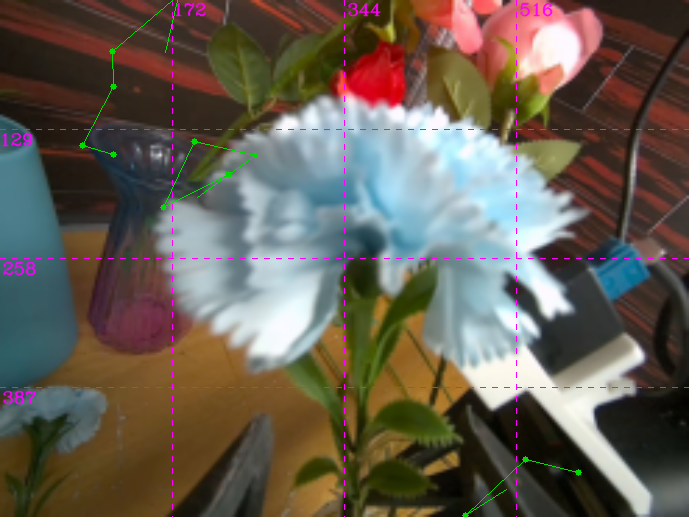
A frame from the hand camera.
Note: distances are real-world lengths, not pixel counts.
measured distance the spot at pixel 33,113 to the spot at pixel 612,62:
0.878 m
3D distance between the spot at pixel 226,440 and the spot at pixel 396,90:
0.351 m
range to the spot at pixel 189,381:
0.346 m
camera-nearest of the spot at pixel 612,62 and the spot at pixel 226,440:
the spot at pixel 226,440
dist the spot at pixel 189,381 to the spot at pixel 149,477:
0.091 m
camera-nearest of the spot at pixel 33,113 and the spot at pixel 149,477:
the spot at pixel 149,477
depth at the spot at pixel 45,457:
0.233 m
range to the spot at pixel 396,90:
0.171 m
